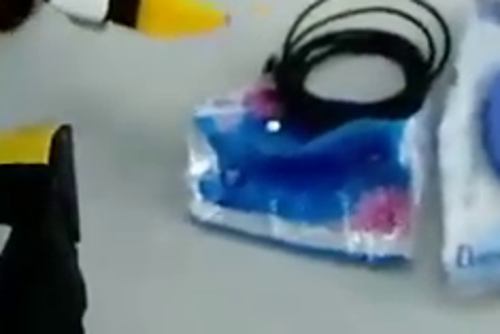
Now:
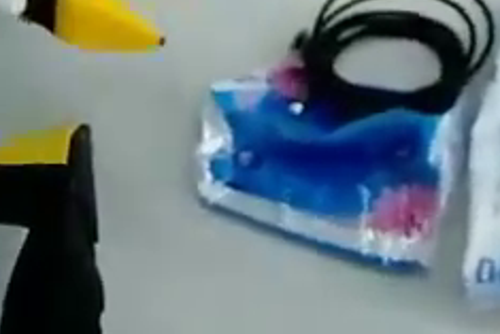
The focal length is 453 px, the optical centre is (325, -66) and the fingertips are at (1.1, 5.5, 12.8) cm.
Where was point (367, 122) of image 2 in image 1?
[338, 132]
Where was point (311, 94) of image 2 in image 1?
[287, 112]
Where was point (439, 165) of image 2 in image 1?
[410, 165]
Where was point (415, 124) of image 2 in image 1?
[383, 130]
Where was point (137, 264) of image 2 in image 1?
[130, 281]
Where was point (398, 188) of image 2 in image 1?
[376, 190]
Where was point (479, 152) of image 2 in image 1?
[446, 150]
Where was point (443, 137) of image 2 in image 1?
[411, 140]
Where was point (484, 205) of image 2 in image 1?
[455, 198]
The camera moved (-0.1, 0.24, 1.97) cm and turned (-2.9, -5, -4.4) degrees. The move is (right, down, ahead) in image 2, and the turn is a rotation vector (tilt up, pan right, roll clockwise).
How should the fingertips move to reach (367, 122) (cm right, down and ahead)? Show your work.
In image 1: (338, 132)
Lens distortion: too large to triangulate
Estimated depth ≈ 19.6 cm
Right of the camera ≈ 1.9 cm
Down from the camera ≈ 8.7 cm
Offset = (right, down, depth) − fingertips = (1.9, 8.7, 19.6) − (1.1, 5.5, 12.8) = (0.8, 3.2, 6.8) cm
Between the fingers? no
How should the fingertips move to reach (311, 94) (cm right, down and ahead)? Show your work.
In image 1: (287, 112)
Lens distortion: too large to triangulate
Estimated depth ≈ 25.8 cm
Right of the camera ≈ -0.8 cm
Down from the camera ≈ 9.5 cm
Offset = (right, down, depth) − fingertips = (-0.8, 9.5, 25.8) − (1.1, 5.5, 12.8) = (-1.9, 4.0, 13.0) cm
Between the fingers? no
